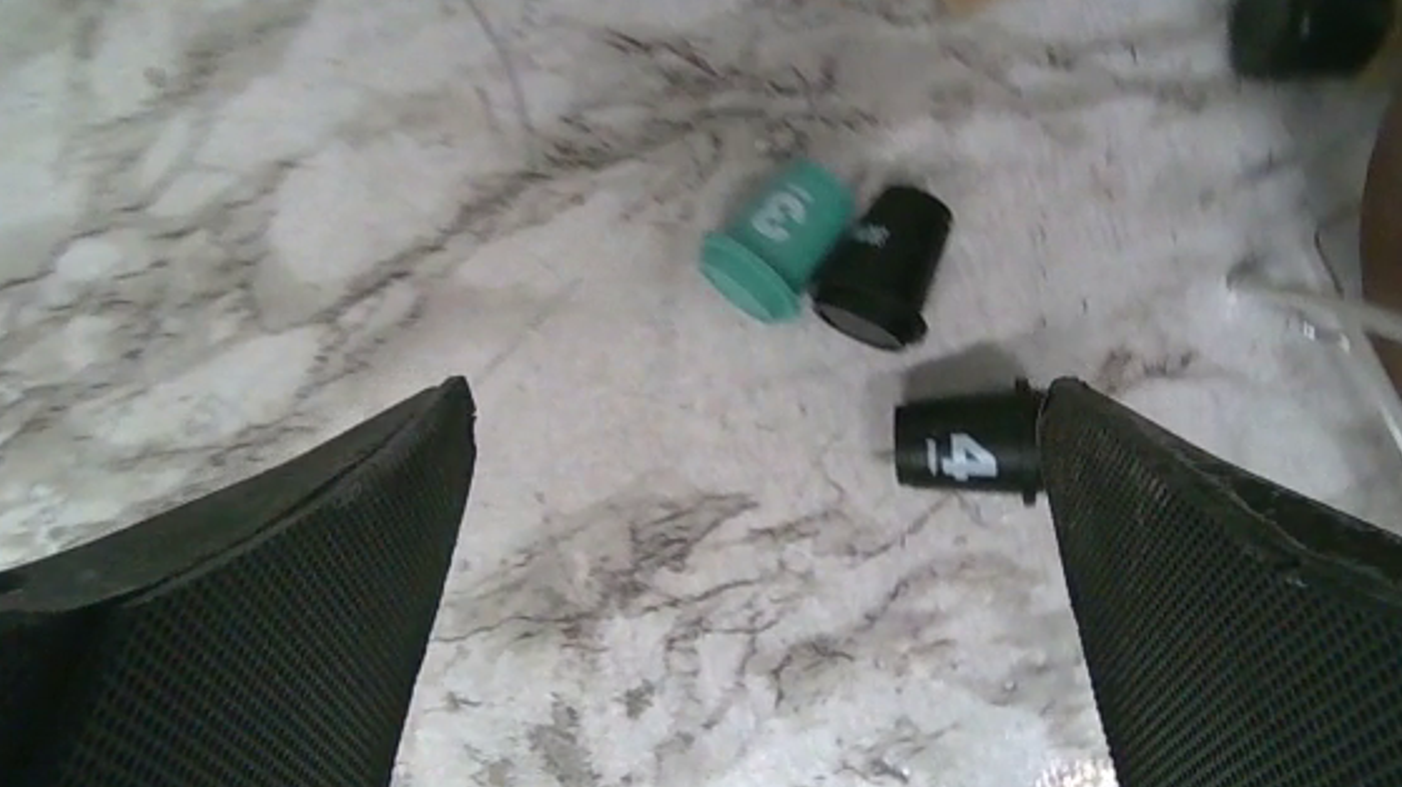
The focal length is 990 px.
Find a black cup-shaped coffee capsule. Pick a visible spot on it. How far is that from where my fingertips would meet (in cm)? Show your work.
Where the fingertips would meet: at (732, 413), depth ~ 14.9 cm
Black cup-shaped coffee capsule: at (874, 281), depth ~ 27.6 cm
Ahead = object depth - fingertip depth = 27.6 - 14.9 = 12.7 cm
Right of the fingertips ~ 3.5 cm
Down from the fingertips ~ -2.1 cm
Distance = sqrt(ahead**2 + right**2 + down**2) = sqrt(12.7**2 + 3.5**2 + (-2.1)**2) = 13.3 cm
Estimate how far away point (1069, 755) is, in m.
0.290
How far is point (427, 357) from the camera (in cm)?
30.8
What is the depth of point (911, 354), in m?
0.305
